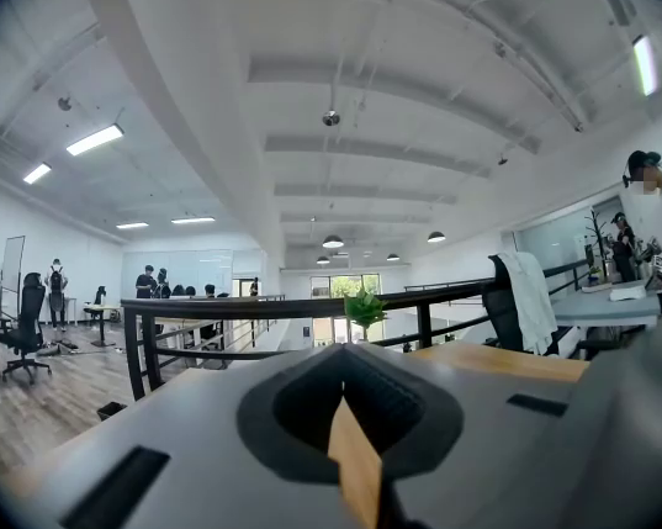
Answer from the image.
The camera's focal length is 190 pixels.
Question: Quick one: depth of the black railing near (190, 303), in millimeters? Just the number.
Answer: 756

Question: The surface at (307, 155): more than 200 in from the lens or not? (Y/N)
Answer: N

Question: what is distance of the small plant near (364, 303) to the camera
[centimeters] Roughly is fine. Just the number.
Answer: 55

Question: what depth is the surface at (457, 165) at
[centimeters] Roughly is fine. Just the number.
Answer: 346

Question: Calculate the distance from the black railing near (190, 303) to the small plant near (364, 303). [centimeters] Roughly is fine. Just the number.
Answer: 79

